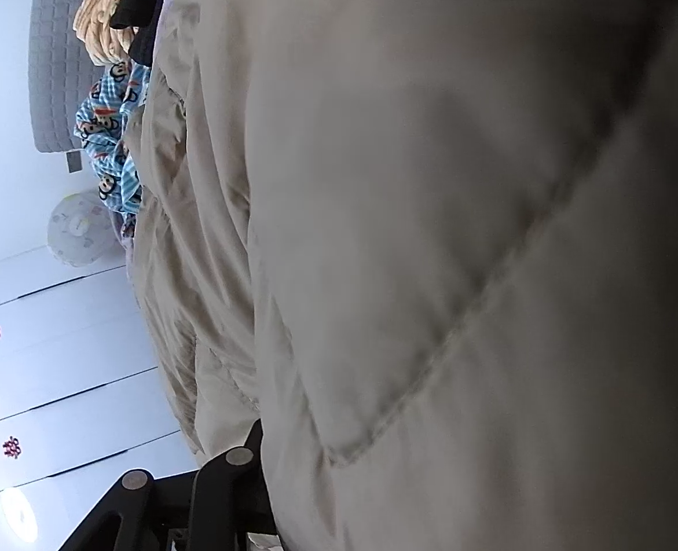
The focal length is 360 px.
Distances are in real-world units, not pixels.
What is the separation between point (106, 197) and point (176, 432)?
135.6 centimetres

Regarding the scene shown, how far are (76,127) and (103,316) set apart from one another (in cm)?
149.9

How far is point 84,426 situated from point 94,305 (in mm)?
729

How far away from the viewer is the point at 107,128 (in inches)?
25.97

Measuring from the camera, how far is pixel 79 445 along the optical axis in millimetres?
1298

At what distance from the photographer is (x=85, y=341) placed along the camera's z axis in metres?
1.636

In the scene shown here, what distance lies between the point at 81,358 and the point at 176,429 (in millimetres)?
680

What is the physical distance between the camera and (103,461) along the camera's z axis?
1.319 metres

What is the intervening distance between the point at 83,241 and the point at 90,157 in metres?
1.355

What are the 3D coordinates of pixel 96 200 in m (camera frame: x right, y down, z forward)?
(-1.435, -0.463, 1.747)

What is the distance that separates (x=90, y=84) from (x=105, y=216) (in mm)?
849

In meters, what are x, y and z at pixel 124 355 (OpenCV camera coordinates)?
(-1.195, 0.417, 1.705)

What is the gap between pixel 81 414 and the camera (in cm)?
139.4

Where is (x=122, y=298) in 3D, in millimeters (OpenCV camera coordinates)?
(-1324, 118, 1907)

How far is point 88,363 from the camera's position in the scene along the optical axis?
5.171ft

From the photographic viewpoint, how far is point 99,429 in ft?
4.597

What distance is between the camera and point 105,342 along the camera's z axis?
5.552ft

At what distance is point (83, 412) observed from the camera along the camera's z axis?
55.29 inches
